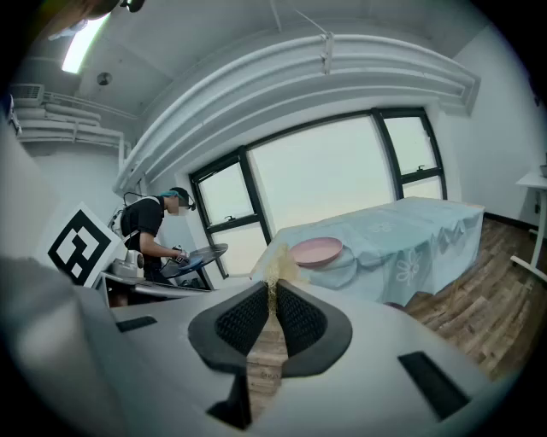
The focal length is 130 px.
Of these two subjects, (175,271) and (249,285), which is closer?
(249,285)

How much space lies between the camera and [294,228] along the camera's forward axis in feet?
3.66

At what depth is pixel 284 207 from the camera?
5.098 ft

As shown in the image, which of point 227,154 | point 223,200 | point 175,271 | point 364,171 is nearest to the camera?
point 175,271

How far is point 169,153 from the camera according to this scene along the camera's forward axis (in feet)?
4.27

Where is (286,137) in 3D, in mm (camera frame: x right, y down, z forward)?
(157, -942, 1376)

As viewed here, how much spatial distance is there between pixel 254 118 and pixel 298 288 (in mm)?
1467

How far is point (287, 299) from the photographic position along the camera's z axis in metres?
0.09

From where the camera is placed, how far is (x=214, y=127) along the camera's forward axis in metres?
1.18

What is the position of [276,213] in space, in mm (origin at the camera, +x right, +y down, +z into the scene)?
(37, -45, 1596)

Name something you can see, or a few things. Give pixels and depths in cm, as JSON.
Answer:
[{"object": "plate", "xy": [316, 250], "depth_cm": 58.8}, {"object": "sponge", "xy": [275, 265], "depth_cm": 10.9}]

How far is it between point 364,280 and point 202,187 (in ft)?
6.86

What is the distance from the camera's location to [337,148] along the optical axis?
126.2 cm

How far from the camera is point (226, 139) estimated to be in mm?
1201

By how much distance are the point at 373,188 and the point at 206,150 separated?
194.7 centimetres

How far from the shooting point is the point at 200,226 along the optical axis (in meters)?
1.73

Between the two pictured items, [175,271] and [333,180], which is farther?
[333,180]

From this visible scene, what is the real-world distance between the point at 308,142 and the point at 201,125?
116.0 centimetres
